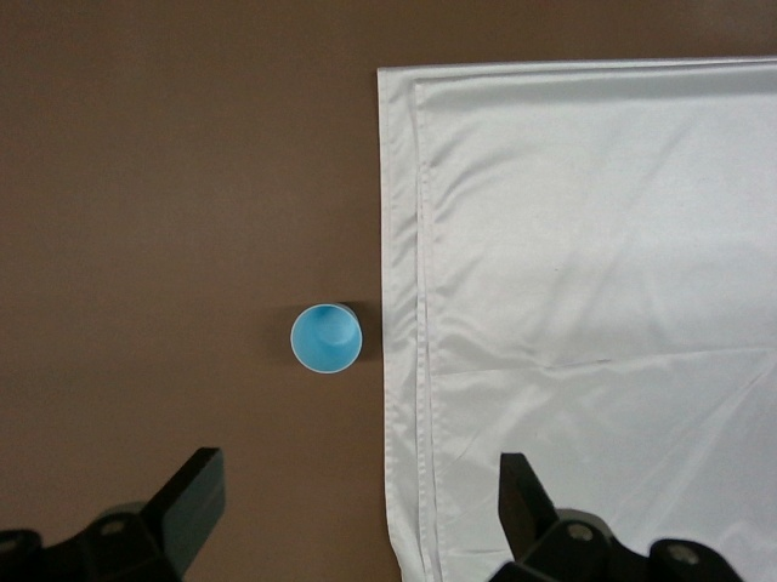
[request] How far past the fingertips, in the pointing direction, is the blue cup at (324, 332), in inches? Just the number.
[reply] 16.8
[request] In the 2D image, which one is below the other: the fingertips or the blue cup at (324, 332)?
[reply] the fingertips
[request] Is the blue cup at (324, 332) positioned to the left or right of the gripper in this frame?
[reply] left
